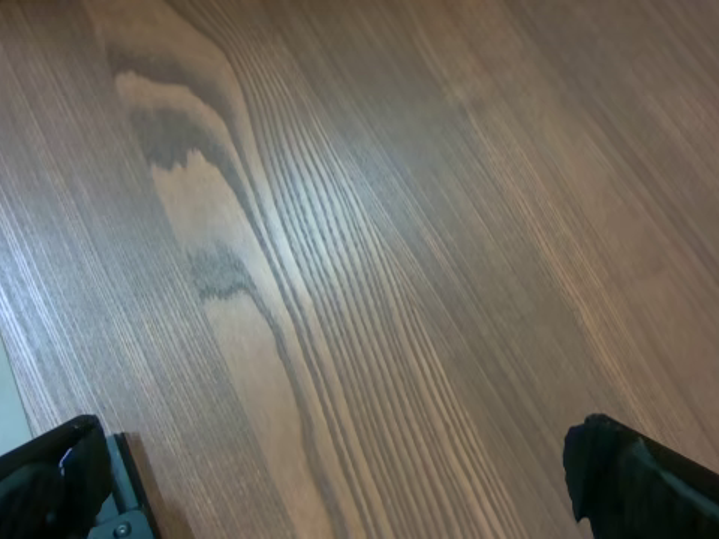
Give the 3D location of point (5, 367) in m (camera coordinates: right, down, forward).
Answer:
(-0.263, 0.073, 0.350)

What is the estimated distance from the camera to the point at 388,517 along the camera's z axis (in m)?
0.35

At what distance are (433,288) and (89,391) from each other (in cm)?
27.6

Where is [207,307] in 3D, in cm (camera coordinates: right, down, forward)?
(-11.9, 3.0, 37.8)

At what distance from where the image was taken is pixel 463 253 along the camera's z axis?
0.41 meters

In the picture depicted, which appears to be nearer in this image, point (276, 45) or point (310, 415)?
point (310, 415)

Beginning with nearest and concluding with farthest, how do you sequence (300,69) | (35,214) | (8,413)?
1. (8,413)
2. (35,214)
3. (300,69)

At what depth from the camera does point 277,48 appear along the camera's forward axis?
451 mm

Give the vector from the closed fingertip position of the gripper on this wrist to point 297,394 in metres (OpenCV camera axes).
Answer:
(-0.044, 0.061, 0.272)

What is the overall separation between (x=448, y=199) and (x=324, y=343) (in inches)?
6.49

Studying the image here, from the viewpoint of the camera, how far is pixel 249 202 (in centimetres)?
40.6

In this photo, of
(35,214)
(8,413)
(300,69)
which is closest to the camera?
(8,413)

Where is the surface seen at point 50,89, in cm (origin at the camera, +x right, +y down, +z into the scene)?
(-27.1, -15.8, 41.5)

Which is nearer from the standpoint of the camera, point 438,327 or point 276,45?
point 438,327

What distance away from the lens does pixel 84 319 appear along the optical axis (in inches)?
14.38

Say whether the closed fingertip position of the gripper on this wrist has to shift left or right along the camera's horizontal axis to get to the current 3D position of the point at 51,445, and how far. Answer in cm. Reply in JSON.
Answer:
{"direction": "left", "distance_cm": 4.7}

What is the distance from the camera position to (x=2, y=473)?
6.8 cm

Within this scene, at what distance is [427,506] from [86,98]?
1.439 ft

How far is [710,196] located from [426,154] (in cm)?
27.1

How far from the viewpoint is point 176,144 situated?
0.41 m

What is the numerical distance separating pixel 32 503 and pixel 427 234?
36.5cm

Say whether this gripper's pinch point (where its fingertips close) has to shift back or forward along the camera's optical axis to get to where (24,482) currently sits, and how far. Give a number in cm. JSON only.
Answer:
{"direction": "back", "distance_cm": 2.5}

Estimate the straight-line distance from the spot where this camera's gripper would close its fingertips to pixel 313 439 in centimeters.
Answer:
28.2

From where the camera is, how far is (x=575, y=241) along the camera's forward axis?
428 mm

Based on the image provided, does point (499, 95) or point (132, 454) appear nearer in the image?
point (132, 454)

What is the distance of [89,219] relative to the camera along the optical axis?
0.39 metres

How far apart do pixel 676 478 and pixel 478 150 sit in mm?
402
